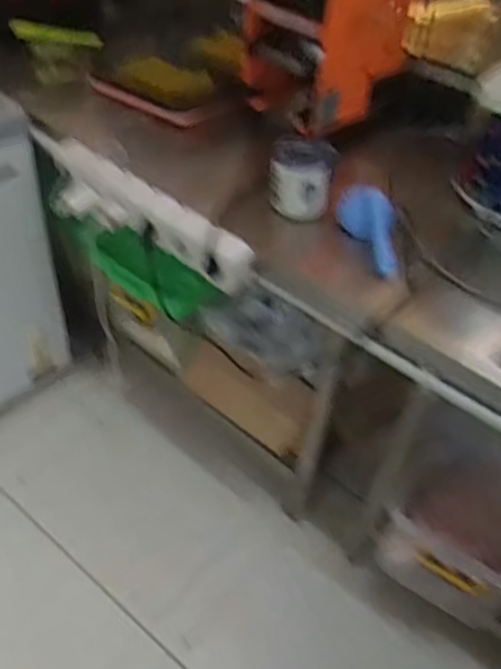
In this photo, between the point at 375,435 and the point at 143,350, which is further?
the point at 143,350

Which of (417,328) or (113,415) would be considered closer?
(417,328)

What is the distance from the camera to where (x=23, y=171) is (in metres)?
1.369

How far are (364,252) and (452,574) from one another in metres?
0.580

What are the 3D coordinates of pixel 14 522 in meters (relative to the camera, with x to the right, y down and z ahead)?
(-0.546, 0.436, 1.422)

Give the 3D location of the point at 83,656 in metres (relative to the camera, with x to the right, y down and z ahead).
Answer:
(-0.349, 0.671, 1.274)

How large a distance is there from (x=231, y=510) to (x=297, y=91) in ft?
3.335

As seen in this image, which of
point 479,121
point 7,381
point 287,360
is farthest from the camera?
point 7,381

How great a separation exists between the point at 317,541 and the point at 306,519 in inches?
2.27

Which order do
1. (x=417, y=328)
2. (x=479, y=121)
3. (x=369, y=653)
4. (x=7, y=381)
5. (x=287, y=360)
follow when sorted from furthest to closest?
1. (x=7, y=381)
2. (x=369, y=653)
3. (x=287, y=360)
4. (x=479, y=121)
5. (x=417, y=328)

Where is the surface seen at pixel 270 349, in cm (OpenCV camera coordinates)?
(4.2, 3.3, 131.6)

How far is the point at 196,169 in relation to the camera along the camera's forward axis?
1.390 meters

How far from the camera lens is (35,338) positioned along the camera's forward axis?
64.40 inches

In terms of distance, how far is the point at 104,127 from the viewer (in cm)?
144.8

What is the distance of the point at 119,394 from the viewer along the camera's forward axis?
5.568 ft

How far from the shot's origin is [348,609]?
145.8 centimetres

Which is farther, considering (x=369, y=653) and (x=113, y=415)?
(x=113, y=415)

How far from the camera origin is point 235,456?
1.605m

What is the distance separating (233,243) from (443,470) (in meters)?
0.648

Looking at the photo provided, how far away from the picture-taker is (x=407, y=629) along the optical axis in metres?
1.373

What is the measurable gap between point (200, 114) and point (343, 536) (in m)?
1.005

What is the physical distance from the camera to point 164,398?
66.89 inches

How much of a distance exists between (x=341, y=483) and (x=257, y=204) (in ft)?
2.189
